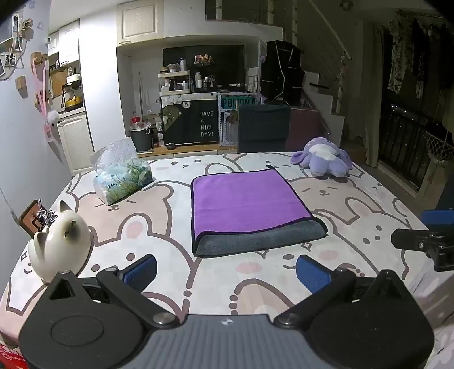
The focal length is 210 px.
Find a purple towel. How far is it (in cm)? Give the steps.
Pixel: (244, 204)
Endpoints: (191, 218), (306, 206)
Size in pixels = sqrt((306 - 191)^2 + (218 - 206)^2) = 116 px
Real size: about 30.1 cm
Depth = focal length * real size / size in pixels = 210 * 30.1 / 116 = 54.5 cm
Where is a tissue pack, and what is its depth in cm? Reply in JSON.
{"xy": [125, 177], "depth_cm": 55.8}
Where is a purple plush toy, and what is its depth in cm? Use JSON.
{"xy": [323, 160], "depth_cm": 66.1}
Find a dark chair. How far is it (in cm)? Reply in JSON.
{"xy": [264, 128], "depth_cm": 139.4}
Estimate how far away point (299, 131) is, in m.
2.036
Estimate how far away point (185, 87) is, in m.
1.974
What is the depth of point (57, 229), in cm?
32.1
